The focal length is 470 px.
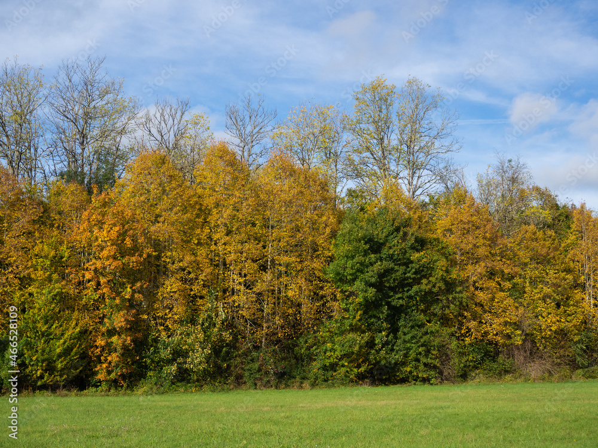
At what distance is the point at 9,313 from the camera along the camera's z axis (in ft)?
90.5

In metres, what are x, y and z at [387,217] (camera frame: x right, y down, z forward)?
(6.47, -0.50, 34.16)

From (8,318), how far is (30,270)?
9.70 ft

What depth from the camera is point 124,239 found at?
29656 mm

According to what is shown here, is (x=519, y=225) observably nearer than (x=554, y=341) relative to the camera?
No

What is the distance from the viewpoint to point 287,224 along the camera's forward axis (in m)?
33.9

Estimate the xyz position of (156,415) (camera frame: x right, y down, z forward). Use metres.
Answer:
(-5.70, 7.66, 18.73)

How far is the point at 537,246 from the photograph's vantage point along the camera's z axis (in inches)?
1464

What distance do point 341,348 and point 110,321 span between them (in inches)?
582

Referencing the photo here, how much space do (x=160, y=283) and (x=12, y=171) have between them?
1920 cm

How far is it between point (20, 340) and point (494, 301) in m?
31.5

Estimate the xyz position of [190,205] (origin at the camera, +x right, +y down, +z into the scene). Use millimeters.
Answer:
(-7570, -1314, 32688)

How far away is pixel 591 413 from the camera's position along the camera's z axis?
18.0 m

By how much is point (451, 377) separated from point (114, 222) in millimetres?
25314

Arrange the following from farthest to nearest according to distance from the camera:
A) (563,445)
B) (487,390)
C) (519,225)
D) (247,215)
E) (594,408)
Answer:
(519,225), (247,215), (487,390), (594,408), (563,445)

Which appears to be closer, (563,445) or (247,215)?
(563,445)

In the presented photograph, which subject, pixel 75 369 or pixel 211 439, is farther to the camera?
pixel 75 369

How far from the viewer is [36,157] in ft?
143

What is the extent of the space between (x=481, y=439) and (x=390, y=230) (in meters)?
20.5

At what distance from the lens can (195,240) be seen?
106ft

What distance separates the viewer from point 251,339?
1281 inches

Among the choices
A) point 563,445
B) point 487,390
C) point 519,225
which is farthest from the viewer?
point 519,225

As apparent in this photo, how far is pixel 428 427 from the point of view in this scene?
16.1 meters
